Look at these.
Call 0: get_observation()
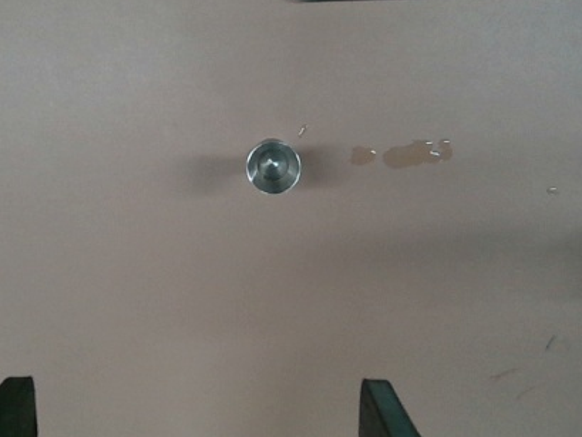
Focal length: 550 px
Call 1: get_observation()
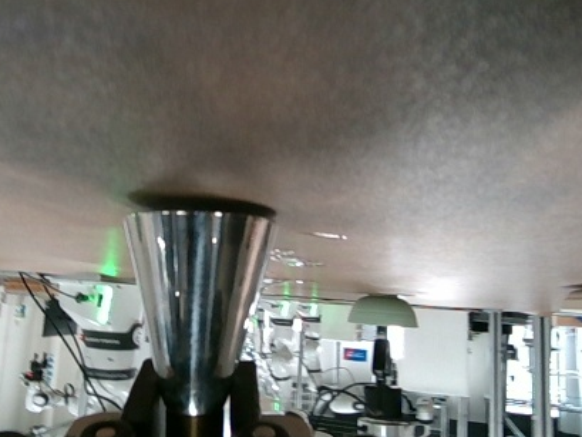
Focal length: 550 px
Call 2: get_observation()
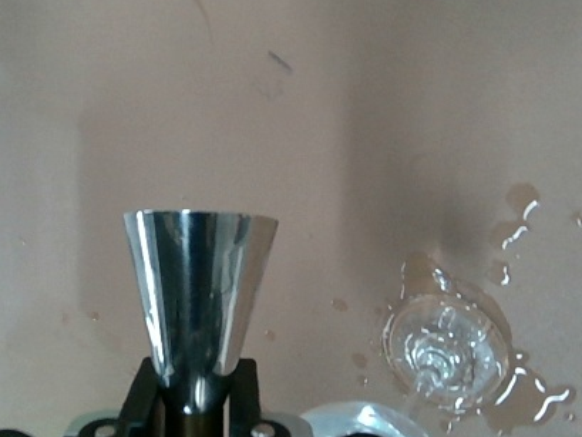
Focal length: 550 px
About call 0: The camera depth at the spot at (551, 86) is 60.5 cm.
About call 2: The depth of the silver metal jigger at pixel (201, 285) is 12.6 cm.
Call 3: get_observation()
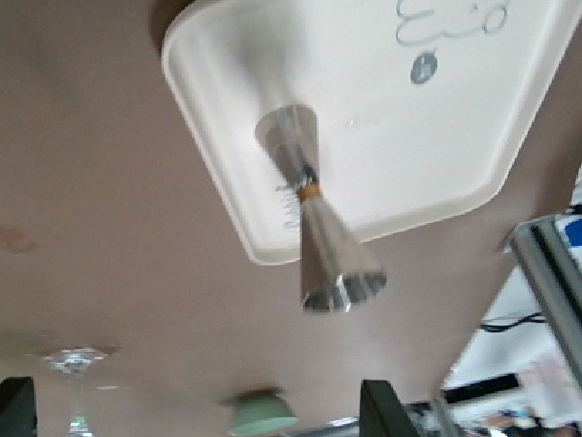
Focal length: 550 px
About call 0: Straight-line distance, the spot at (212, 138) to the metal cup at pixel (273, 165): 12.2 cm.
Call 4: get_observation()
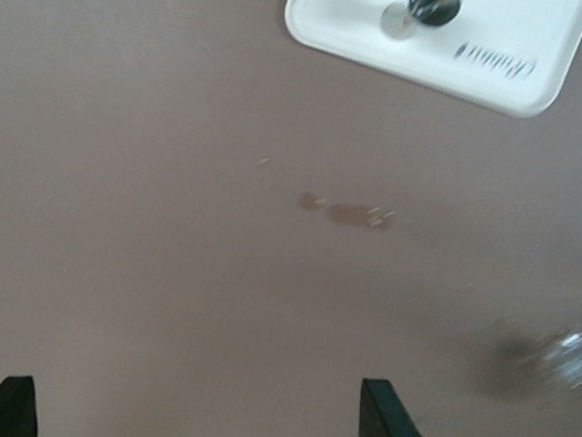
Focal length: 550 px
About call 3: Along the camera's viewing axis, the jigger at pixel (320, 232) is 29.8 cm out.
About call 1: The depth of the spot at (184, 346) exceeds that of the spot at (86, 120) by 5.7 cm.
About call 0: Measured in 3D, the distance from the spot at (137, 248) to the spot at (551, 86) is 47.8 cm.
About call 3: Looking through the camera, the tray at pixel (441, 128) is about 39.7 cm away.
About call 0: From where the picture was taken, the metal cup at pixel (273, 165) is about 49.9 cm away.
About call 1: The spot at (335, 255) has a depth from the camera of 24.9 cm.
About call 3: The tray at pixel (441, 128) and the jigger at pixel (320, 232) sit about 15.1 cm from each other.
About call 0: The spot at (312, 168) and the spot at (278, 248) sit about 9.7 cm from each other.
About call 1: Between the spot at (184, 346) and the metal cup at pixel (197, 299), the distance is 1.2 cm.
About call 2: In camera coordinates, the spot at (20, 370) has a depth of 53.7 cm.
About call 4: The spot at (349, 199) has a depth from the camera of 63.9 cm.
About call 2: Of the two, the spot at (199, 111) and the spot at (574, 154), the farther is the spot at (199, 111).
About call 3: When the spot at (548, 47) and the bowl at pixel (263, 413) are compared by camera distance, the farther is the bowl at pixel (263, 413).
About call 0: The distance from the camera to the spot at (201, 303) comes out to 62.8 cm.
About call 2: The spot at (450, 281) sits 31.2 cm from the camera.
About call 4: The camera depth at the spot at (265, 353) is 67.1 cm.
